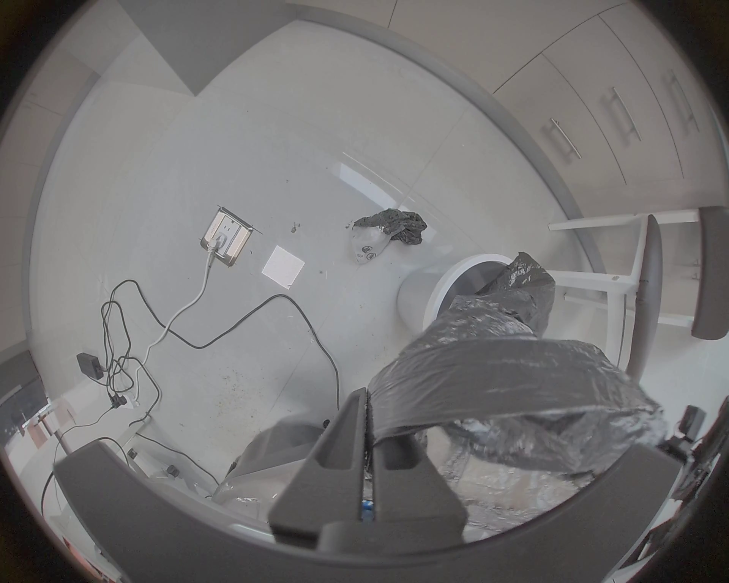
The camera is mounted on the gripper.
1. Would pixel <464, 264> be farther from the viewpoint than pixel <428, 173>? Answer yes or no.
no
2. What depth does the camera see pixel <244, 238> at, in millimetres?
440
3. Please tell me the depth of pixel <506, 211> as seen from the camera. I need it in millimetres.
533
